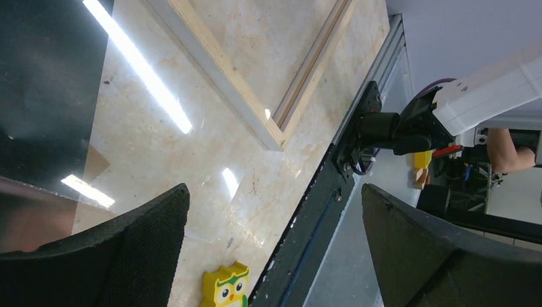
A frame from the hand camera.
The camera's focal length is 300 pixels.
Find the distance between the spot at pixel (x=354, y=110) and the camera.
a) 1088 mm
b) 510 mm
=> b
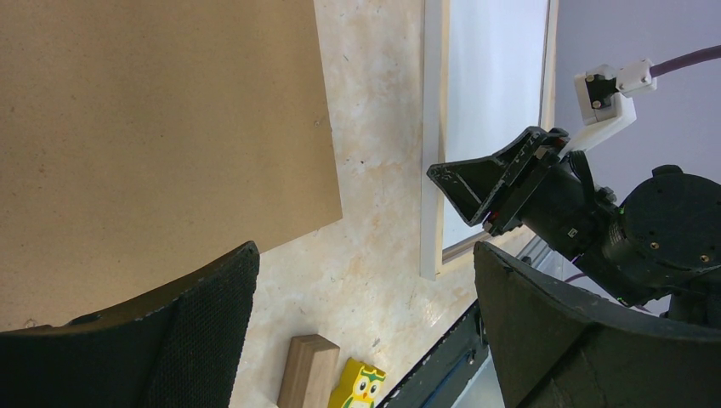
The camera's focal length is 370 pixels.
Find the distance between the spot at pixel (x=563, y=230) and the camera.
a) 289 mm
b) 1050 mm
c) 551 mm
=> a
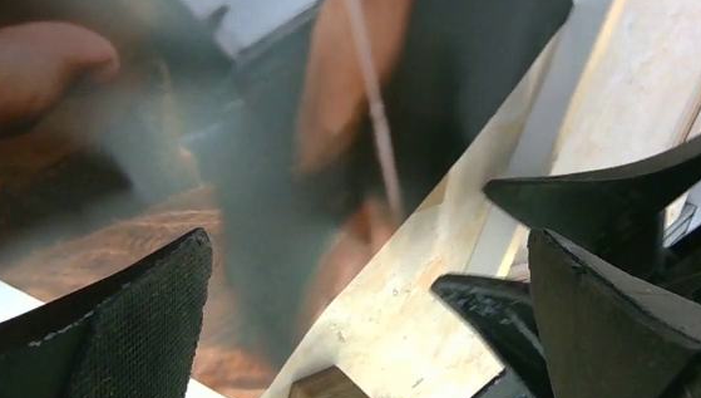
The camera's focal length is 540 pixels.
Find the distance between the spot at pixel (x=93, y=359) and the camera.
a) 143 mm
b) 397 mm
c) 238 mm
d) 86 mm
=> d
